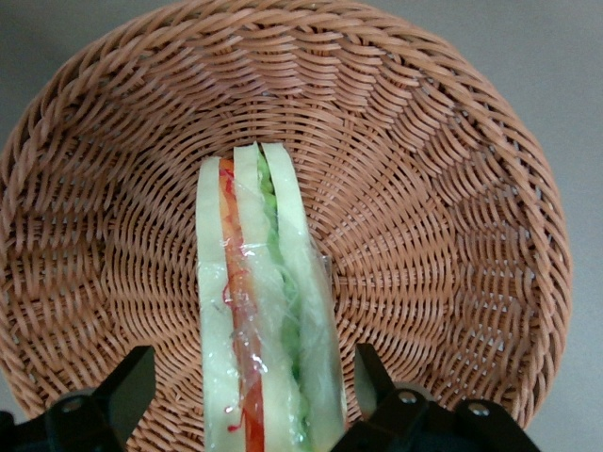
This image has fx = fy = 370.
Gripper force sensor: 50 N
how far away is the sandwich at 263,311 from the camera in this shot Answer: 13.4 cm
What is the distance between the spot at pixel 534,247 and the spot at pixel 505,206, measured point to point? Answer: 2.3 cm
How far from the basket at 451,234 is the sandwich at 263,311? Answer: 13.0 cm
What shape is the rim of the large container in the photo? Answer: The rim is round.
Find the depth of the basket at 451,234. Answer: 21.2 cm
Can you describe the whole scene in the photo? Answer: A sandwich in clear wrapping, with pale bread and red and green fillings, lies in a round, brown woven basket. The basket sits on a plain grey surface. Two black gripper fingers reach in from the bottom of the view, one on each side of the sandwich.
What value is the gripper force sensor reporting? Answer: The gripper force sensor is reporting 50 N.
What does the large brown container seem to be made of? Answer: It seems to be made of woven wicker or a wicker-like material.
